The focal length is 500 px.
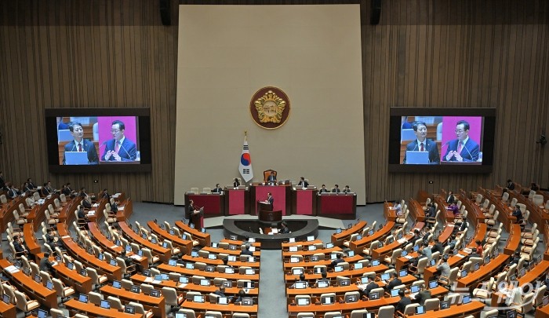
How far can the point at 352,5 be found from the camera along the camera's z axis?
21.2 metres

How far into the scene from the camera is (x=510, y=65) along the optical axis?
22.0 metres

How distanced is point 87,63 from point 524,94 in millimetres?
19202

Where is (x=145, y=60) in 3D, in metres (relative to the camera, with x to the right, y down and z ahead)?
(-5.64, -4.28, 22.05)

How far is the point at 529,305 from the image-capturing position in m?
11.3

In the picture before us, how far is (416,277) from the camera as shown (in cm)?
1334

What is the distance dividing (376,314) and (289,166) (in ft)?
38.3

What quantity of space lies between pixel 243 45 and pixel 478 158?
11.4m

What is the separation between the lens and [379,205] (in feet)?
74.9

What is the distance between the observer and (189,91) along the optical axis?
21.6 metres

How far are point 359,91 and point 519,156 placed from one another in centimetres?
791

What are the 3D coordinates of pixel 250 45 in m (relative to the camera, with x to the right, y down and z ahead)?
(-1.02, -4.80, 21.44)

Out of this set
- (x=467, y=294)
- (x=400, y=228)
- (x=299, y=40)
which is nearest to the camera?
(x=467, y=294)

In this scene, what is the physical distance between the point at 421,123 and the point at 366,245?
8133 mm

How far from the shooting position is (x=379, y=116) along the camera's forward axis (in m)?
22.4

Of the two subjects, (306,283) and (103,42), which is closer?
(306,283)

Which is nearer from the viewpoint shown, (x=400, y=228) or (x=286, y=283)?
(x=286, y=283)

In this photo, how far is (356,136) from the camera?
21859mm

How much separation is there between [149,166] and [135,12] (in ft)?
22.0

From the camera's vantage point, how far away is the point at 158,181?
75.3 feet

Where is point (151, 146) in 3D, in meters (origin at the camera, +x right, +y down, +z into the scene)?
(-5.49, -0.56, 22.58)

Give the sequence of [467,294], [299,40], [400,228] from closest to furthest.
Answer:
[467,294]
[400,228]
[299,40]
